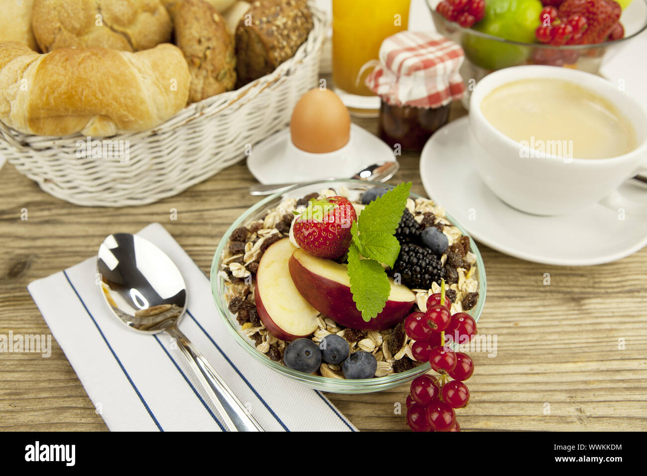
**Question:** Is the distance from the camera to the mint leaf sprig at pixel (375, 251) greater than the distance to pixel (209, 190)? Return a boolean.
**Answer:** false

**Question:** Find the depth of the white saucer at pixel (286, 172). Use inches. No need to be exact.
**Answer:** 18 in

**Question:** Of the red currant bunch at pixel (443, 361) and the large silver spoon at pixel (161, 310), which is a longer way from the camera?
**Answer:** the large silver spoon

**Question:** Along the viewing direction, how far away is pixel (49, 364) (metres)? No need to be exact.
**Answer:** 0.34 m

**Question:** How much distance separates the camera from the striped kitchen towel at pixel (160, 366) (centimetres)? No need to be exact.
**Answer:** 33 cm

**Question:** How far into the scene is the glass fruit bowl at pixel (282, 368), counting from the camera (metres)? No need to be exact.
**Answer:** 0.30 m

